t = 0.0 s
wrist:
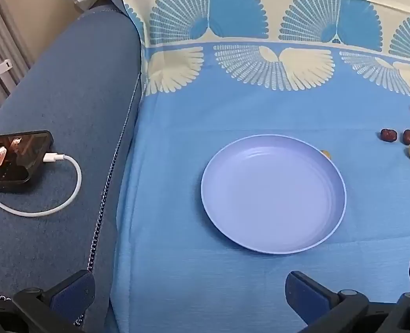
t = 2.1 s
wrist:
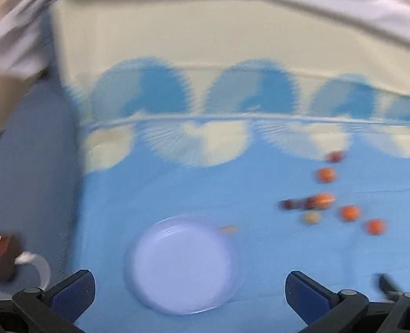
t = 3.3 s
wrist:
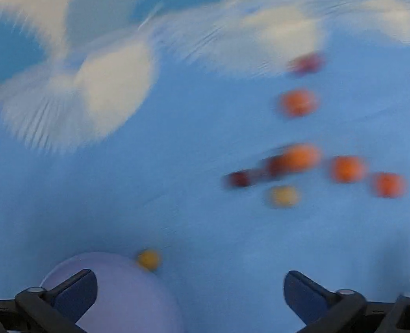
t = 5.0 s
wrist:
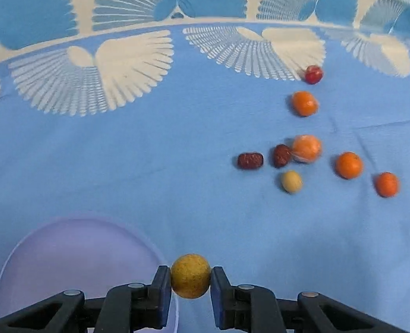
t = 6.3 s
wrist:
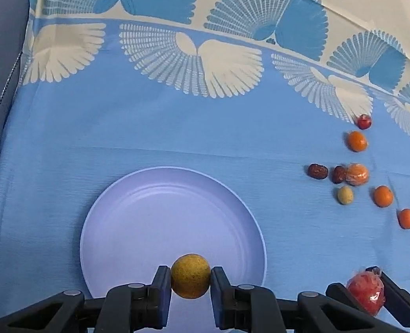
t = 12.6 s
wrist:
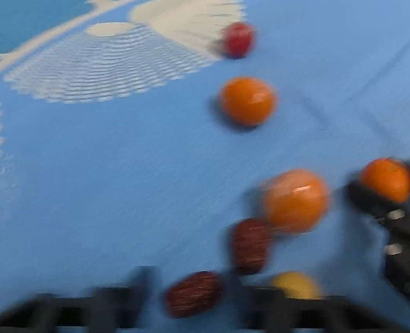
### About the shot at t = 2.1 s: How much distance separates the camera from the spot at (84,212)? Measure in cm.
58.5 cm

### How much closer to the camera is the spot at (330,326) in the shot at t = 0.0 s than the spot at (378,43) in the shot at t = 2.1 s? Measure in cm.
63.8 cm

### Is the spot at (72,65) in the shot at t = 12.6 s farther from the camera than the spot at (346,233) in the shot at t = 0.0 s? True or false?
false

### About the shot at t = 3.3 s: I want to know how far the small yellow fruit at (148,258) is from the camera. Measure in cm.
32.8 cm

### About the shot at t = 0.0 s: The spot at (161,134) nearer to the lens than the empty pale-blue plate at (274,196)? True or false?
false

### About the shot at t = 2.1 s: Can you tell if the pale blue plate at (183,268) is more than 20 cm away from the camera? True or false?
true

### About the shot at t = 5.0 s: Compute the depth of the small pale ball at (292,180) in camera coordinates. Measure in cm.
34.7 cm

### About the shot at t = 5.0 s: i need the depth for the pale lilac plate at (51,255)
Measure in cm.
27.7 cm

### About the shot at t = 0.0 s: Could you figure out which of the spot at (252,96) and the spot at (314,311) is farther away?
the spot at (252,96)

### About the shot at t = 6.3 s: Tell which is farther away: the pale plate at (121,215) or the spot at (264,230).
the spot at (264,230)

